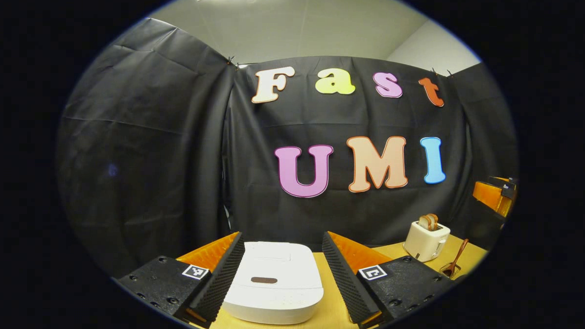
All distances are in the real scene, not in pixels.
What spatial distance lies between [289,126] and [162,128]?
1.997 feet

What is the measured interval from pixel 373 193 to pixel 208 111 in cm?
97.1

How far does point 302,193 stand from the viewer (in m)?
0.76

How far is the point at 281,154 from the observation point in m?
0.80

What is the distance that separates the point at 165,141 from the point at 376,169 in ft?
3.03

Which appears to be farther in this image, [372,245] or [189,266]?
[372,245]

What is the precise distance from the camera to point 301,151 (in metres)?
0.78

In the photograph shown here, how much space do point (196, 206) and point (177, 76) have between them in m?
0.69

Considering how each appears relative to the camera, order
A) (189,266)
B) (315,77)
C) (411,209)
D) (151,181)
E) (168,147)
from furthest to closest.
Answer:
(315,77) > (411,209) > (168,147) > (151,181) > (189,266)

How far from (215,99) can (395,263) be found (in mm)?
985

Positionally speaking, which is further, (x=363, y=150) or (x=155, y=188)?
(x=363, y=150)

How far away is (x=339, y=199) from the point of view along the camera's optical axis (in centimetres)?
71.9

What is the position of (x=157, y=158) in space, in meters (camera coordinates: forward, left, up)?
(0.411, 0.484, 0.025)

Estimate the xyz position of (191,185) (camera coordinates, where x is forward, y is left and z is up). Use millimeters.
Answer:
(599, 456, -110)

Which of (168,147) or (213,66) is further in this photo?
(213,66)

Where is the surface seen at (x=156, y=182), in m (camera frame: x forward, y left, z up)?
(0.400, 0.486, -0.072)

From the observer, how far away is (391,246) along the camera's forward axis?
0.55 metres

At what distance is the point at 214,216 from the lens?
2.255ft

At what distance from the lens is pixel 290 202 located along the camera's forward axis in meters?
0.77

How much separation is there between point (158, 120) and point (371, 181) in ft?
3.15

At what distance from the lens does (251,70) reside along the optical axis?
89.4 centimetres

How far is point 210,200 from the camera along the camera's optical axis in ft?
2.23

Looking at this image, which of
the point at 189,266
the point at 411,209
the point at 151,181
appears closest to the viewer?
the point at 189,266
